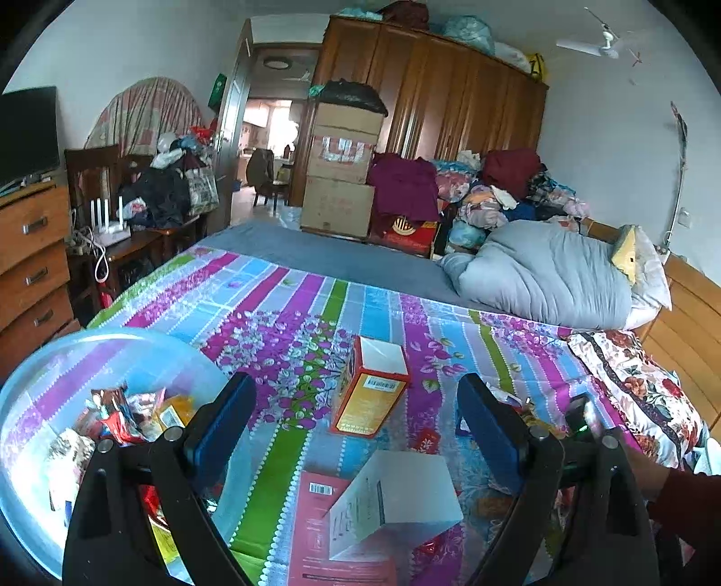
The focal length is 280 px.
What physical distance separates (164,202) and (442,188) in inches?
67.38

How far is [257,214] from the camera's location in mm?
3512

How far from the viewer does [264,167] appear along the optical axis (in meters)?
3.588

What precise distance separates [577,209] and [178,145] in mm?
2652

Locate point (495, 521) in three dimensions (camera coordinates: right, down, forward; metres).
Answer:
(0.198, 0.320, 0.270)

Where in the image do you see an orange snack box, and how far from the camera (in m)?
[367, 388], 0.349 m

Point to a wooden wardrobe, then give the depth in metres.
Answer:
[451,95], 1.608 metres

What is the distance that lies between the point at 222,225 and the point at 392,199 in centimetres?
187.9

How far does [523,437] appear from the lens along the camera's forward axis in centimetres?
6.6

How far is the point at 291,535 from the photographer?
216 millimetres

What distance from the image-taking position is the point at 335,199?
1611 mm

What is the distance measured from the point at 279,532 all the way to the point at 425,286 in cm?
93.7

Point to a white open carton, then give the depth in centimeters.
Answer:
(397,501), 14.0 centimeters

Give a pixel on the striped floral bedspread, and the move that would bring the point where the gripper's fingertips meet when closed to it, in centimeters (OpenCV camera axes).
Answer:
(280, 316), offset (-18.4, 0.0, 50.0)

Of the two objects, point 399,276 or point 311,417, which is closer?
point 311,417

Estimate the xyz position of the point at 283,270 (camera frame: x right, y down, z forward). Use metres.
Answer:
(-0.242, -0.097, 0.861)

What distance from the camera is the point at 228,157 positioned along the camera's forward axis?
2050 millimetres

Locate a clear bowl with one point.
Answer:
(50, 374)

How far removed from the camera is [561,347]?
30.94 inches

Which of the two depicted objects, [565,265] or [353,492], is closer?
[353,492]

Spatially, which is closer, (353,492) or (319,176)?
(353,492)

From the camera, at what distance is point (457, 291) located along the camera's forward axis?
3.404 ft

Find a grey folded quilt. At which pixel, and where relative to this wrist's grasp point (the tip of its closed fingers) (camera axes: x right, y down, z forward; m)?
(541, 275), offset (0.720, -0.135, 0.791)
